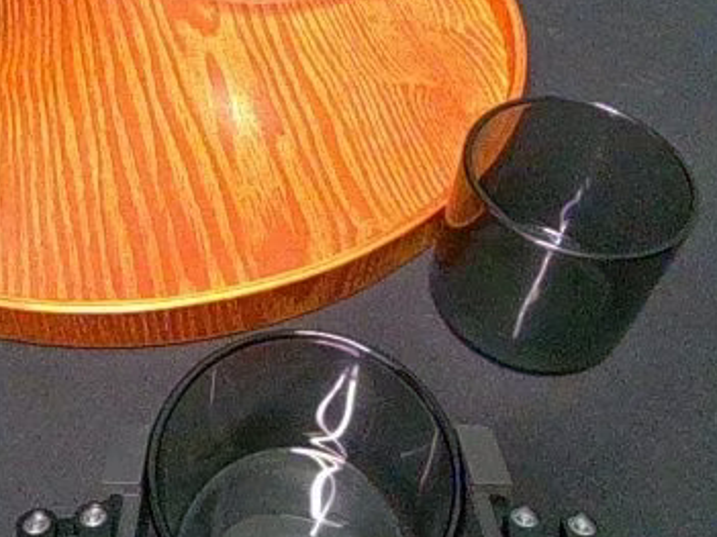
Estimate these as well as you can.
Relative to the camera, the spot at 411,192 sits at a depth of 29.5 centimetres.
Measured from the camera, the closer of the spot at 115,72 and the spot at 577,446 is the spot at 577,446.
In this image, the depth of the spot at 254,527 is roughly 19.3 centimetres.
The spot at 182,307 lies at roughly 23.2 centimetres from the camera.
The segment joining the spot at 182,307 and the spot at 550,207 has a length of 13.4 centimetres.
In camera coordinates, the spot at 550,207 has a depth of 28.7 centimetres.
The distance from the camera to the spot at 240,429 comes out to 19.6 centimetres.
